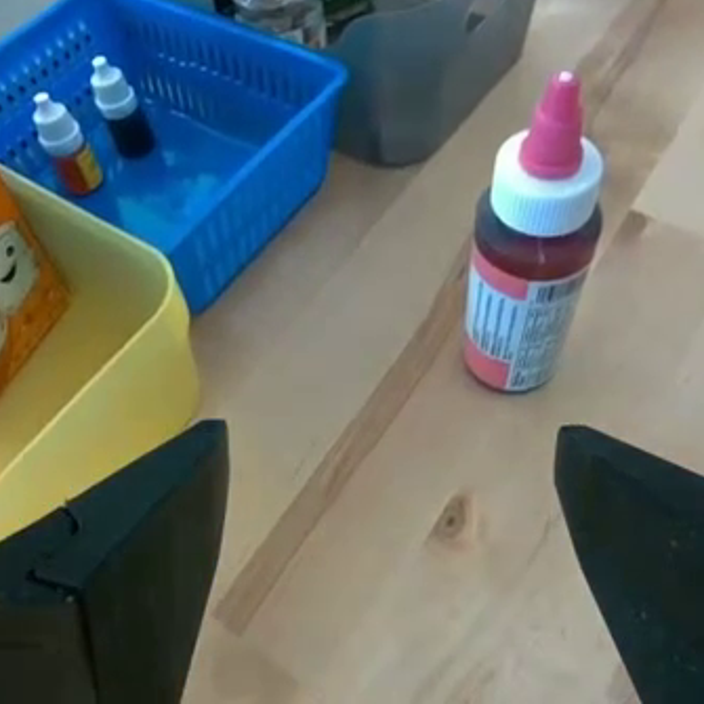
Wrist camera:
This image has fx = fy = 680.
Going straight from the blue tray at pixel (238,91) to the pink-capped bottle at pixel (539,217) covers 7.1 inches.
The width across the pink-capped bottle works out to 1.3 inches.
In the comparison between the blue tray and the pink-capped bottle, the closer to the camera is the pink-capped bottle.
